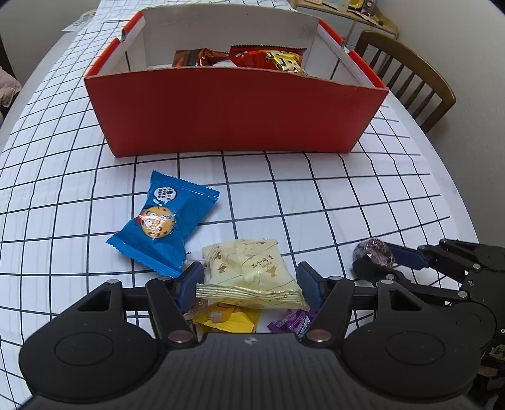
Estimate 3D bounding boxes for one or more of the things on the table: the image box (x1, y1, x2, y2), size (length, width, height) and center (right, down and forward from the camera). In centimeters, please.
- blue cookie packet: [107, 171, 219, 278]; [8.3, 6.7, 3.5]; [-7.5, 1.2, 18.8] cm

